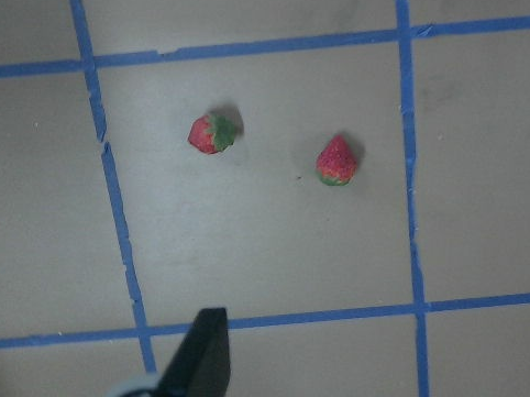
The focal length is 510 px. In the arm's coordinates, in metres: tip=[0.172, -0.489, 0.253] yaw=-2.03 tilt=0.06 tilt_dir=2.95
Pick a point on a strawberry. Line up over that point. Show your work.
Strawberry: at (335, 165)
Where the gripper would land: (354, 155)
Error right in the image ≈ -0.015 m
Error up in the image ≈ -0.004 m
Image right, in the arm's axes = (cos(yaw), sin(yaw)) = (cos(-2.03), sin(-2.03)) = (-0.443, -0.896)
Image up, in the arm's axes = (-sin(yaw), cos(yaw)) = (0.896, -0.443)
Move = error right * image right + error up * image up = -0.015 * (-0.443, -0.896) + (-0.004) * (0.896, -0.443) = (0.003, 0.015) m
New position = tip + move = (0.172, -0.489) + (0.003, 0.015) = (0.175, -0.474) m
Length of the move = sqrt(0.003^2 + 0.015^2) = 0.015 m
Lined up before moving (within 0.02 m)? 0.015 < 0.02, so yes
